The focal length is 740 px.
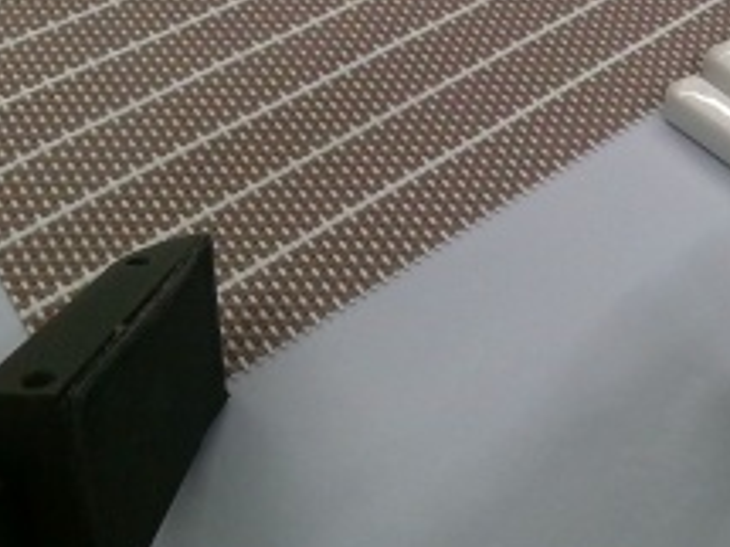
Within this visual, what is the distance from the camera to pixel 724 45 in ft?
0.398

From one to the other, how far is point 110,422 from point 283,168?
62mm

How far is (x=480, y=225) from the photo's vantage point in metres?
0.114

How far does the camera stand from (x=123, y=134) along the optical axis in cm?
12.4

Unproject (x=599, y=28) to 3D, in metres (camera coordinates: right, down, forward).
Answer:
(0.044, -0.046, 0.133)

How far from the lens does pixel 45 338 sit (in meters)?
0.069

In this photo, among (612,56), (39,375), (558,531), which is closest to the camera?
(39,375)

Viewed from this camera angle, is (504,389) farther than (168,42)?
No

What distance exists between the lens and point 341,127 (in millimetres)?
124

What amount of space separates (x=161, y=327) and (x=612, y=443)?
0.199 feet

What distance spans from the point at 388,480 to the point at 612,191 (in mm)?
58

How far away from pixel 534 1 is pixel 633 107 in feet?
0.097

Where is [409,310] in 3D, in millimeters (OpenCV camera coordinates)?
(7, 5, 109)

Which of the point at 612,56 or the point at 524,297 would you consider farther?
the point at 612,56

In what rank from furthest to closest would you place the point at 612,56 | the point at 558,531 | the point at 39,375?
the point at 612,56 → the point at 558,531 → the point at 39,375

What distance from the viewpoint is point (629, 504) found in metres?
0.095

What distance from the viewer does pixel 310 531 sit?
95mm

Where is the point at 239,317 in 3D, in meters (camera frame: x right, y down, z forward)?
(-0.018, 0.006, 0.109)

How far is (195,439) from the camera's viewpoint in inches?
3.56

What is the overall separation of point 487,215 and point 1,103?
0.083m

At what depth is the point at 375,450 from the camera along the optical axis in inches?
3.93

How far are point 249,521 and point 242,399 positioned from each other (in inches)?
0.63

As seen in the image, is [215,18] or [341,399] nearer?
[341,399]
